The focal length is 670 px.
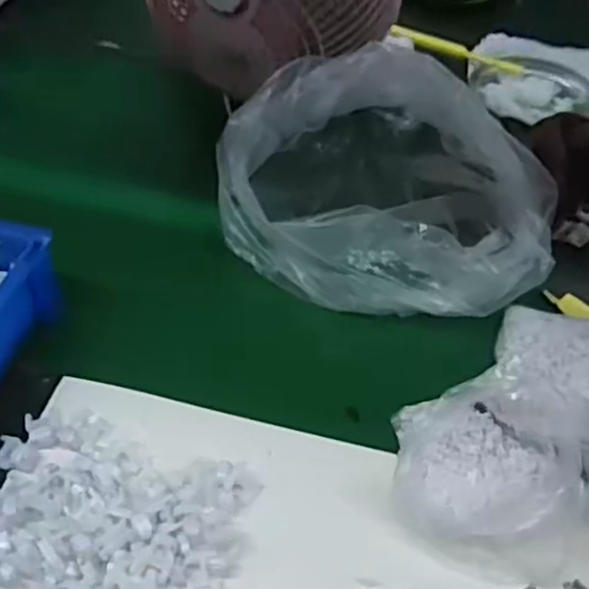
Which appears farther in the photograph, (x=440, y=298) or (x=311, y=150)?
(x=311, y=150)

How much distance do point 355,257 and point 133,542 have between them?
0.863ft

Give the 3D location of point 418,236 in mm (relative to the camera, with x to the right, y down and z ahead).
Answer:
(89, -38, 488)

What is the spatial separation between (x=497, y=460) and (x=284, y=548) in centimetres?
15.4

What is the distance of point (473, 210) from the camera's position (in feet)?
1.805

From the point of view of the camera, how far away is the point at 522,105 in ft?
2.277

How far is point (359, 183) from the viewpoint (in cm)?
64.4

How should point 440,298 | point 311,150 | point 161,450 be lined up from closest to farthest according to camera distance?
point 161,450
point 440,298
point 311,150

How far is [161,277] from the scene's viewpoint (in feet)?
2.113

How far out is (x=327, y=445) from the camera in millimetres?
435

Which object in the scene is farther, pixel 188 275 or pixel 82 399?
pixel 188 275

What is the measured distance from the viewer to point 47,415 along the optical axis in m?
0.447

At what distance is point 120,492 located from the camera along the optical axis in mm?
405

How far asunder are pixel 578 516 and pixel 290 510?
175 mm

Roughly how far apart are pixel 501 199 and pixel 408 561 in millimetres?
284

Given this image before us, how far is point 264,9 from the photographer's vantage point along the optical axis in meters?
0.552

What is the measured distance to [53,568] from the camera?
37.0cm

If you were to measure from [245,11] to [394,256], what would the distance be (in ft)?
0.722

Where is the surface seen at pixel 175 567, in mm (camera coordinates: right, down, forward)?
(-69, 159, 373)

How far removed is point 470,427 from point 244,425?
0.156m

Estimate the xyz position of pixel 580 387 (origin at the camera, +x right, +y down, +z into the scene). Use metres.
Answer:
(0.188, 0.063, 0.434)

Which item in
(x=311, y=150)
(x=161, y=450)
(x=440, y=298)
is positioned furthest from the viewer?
(x=311, y=150)

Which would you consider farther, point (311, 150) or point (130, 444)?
point (311, 150)
